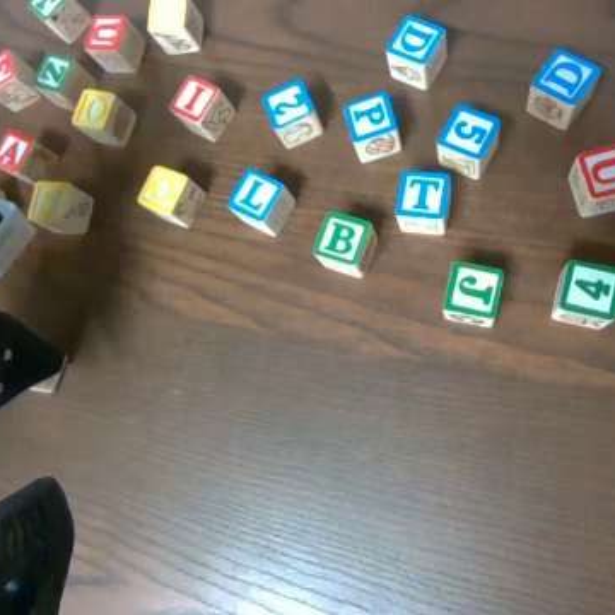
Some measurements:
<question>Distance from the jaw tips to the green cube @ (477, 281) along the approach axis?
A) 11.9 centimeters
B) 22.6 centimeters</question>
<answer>B</answer>
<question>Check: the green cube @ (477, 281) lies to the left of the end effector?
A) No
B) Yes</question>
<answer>A</answer>
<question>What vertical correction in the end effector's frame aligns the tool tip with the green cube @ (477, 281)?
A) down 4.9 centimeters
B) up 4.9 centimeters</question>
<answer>A</answer>
